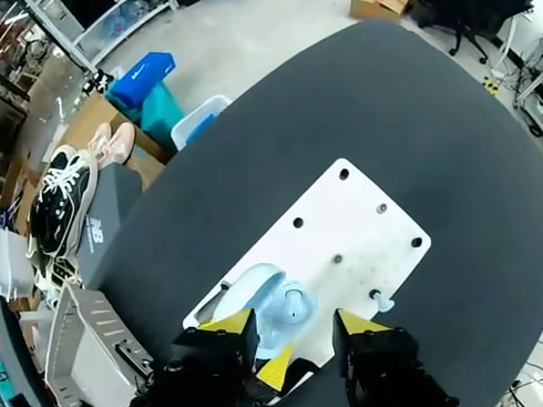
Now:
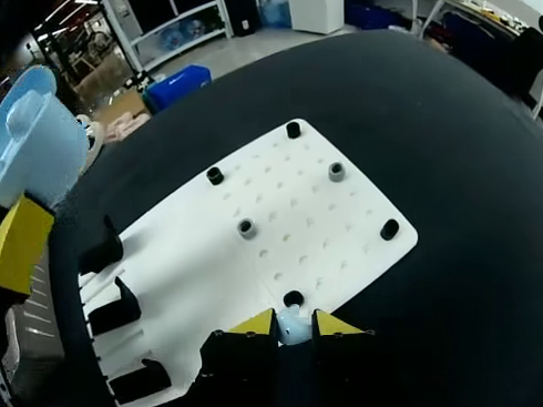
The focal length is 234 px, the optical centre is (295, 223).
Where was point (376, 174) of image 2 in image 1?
[402, 200]
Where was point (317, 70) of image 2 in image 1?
[334, 91]
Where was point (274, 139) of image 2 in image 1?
[330, 182]
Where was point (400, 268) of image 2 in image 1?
[423, 261]
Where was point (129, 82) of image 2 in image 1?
[86, 86]
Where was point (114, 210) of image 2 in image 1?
[195, 259]
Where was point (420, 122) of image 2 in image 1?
[425, 145]
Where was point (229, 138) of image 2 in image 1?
[287, 179]
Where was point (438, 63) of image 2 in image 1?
[429, 64]
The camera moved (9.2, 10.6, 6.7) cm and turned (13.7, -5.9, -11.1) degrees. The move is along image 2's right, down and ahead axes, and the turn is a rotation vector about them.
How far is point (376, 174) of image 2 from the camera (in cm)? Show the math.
In image 1: (402, 200)
Lens distortion: too large to triangulate
Depth ≈ 18.7 cm
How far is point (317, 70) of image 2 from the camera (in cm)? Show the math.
In image 1: (334, 91)
Lens distortion: too large to triangulate
Depth ≈ 26.7 cm
